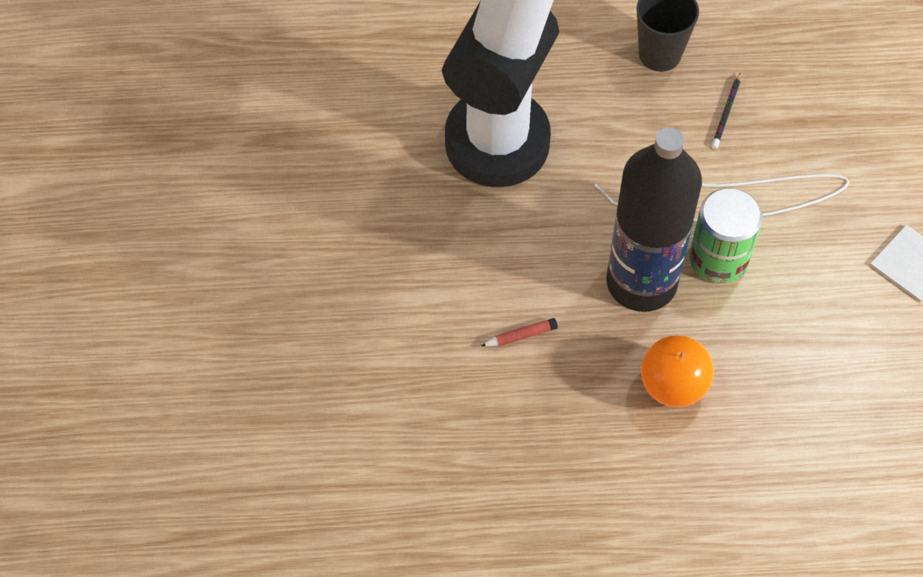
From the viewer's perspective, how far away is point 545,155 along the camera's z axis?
85.41 inches

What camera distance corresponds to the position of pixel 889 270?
2.107 m

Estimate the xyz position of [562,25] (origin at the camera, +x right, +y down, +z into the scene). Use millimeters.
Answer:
(134, -350, 2292)

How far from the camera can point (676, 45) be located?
2197mm

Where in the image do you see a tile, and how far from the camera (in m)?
(903, 262), 2.113 m

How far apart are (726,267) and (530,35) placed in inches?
14.87

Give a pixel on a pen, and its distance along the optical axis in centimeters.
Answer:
[726, 112], 221.6 centimeters

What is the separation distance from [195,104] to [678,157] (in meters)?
0.700

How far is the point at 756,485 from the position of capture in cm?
197.8

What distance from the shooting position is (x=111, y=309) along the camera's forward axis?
82.09 inches

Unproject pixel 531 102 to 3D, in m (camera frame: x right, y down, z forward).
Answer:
(0.089, -0.237, 2.190)

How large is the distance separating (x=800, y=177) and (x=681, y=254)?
0.271 metres

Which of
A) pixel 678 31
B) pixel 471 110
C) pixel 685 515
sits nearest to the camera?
pixel 685 515

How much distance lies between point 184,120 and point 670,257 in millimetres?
669

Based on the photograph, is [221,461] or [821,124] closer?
[221,461]

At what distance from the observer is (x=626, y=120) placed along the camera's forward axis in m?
2.219

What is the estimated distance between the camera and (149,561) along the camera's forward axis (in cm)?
193.2

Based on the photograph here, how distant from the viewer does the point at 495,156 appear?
2150mm

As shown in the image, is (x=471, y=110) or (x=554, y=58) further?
(x=554, y=58)
